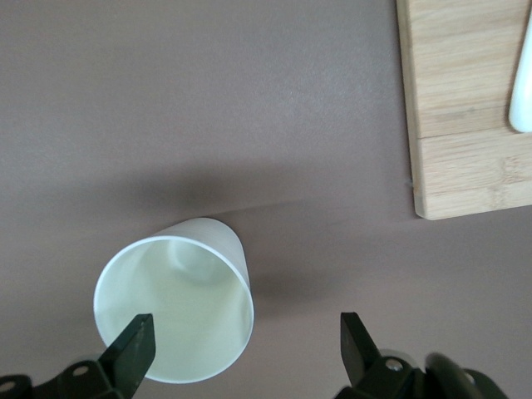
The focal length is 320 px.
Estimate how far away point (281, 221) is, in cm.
22.3
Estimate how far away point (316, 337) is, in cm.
23.7
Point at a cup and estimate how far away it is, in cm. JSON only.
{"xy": [184, 274], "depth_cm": 22.4}
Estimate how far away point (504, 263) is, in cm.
23.0
